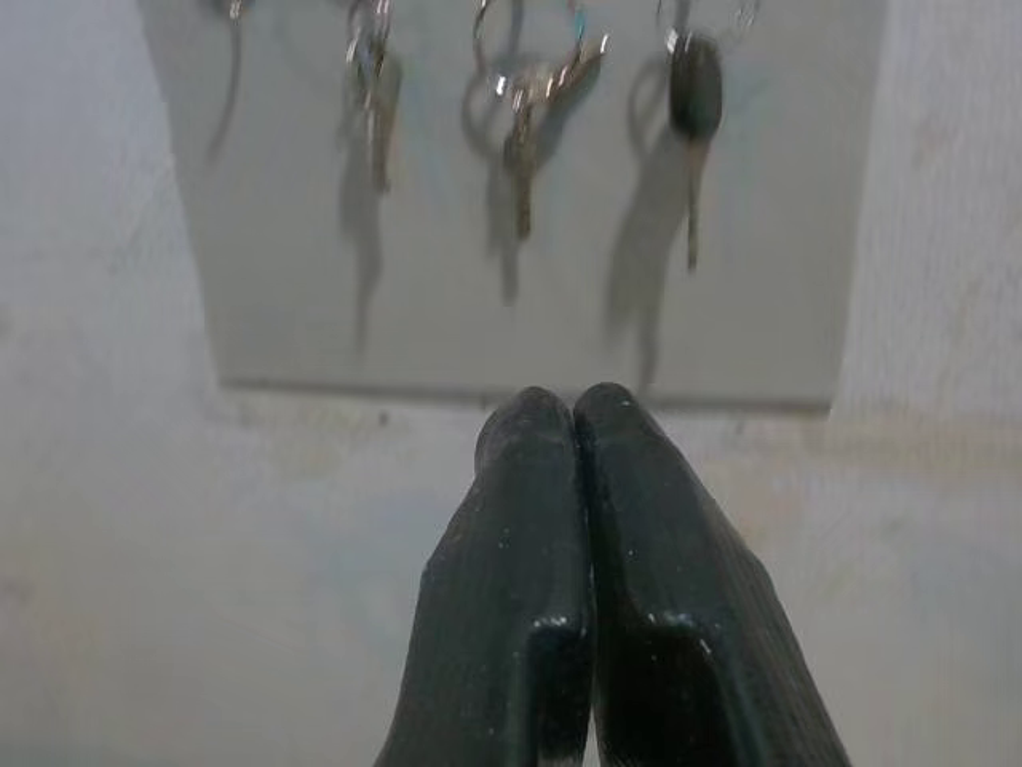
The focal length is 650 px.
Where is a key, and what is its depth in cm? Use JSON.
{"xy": [697, 72], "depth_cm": 24.6}
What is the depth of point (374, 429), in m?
0.350
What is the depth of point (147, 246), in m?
0.349
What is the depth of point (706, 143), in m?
0.254
